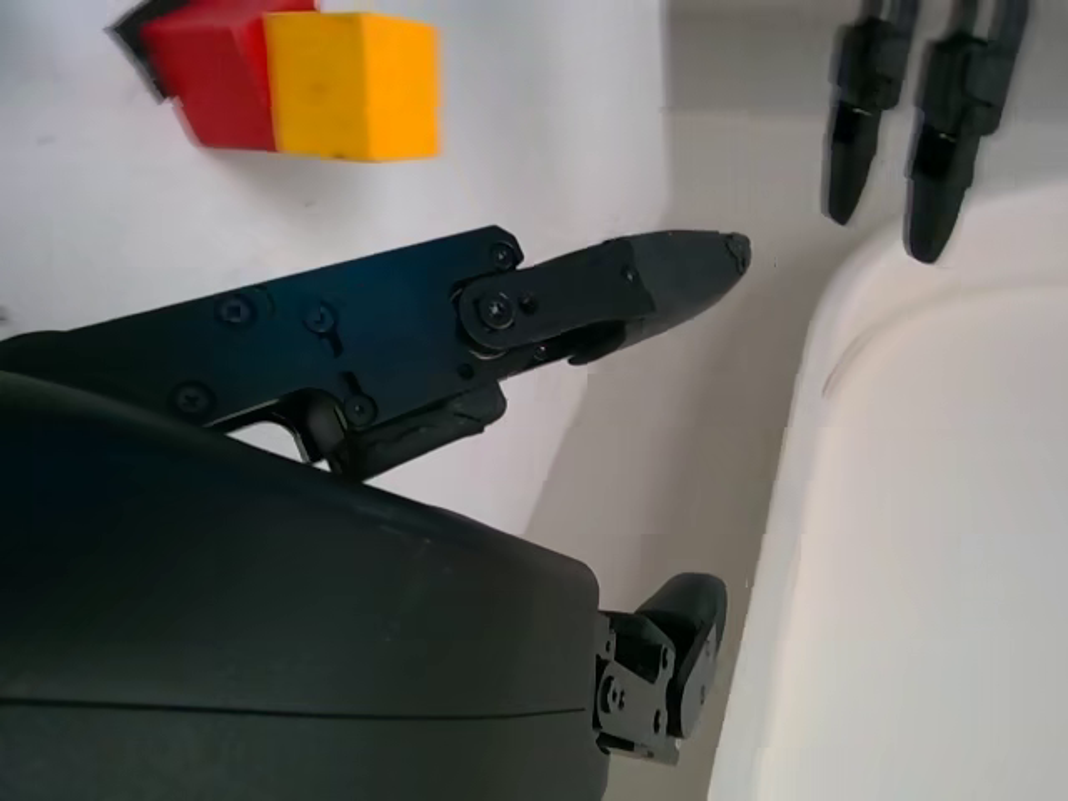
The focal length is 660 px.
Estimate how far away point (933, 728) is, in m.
0.51
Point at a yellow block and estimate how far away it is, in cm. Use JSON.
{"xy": [354, 85], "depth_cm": 23.7}
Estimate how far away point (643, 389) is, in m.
0.83
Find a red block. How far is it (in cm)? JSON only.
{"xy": [209, 75], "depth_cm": 25.5}
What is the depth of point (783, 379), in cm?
78.8
